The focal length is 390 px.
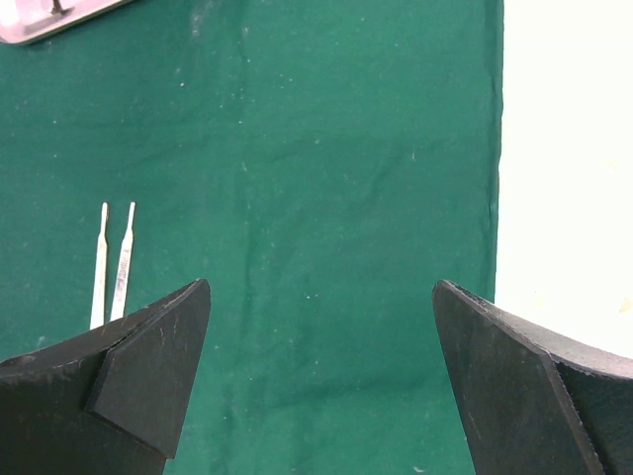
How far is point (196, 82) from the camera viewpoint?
0.31m

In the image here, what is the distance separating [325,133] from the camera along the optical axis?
28.9cm

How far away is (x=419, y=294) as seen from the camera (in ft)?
0.92

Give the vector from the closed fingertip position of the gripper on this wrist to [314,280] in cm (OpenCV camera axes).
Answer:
(-0.6, 1.0, 14.5)

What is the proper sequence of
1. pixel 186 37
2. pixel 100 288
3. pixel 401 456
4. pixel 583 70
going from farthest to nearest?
1. pixel 100 288
2. pixel 186 37
3. pixel 401 456
4. pixel 583 70

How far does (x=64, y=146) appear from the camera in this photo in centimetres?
33.3

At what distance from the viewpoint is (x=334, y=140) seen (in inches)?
11.35

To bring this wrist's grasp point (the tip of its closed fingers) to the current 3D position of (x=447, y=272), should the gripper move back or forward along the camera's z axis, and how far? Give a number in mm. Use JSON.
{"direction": "forward", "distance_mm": 126}

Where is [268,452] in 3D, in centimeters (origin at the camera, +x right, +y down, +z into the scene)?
(-4.4, 16.5, 30.6)

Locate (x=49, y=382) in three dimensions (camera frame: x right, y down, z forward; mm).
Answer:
(-45, 23, 63)

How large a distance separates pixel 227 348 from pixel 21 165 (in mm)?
248

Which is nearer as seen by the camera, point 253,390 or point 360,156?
point 360,156

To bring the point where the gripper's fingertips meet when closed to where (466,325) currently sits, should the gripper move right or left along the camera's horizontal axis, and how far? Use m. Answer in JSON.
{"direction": "right", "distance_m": 0.044}

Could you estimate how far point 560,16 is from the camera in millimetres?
256

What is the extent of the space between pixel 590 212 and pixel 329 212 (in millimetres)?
177

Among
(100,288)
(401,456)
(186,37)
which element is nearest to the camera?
(401,456)

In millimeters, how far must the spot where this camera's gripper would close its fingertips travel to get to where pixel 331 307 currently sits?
147

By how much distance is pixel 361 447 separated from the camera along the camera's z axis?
292 millimetres

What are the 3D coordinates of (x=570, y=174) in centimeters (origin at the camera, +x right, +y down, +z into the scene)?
(16.5, -4.6, 25.9)

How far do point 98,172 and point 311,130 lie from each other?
0.19 meters

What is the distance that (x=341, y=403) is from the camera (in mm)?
294

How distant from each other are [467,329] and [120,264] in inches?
11.89

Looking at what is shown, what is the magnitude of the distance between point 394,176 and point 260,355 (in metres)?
0.17

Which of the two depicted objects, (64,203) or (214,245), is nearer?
(214,245)

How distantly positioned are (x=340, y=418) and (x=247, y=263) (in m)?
0.14

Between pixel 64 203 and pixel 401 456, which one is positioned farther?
pixel 64 203

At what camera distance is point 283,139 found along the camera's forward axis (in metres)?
0.30
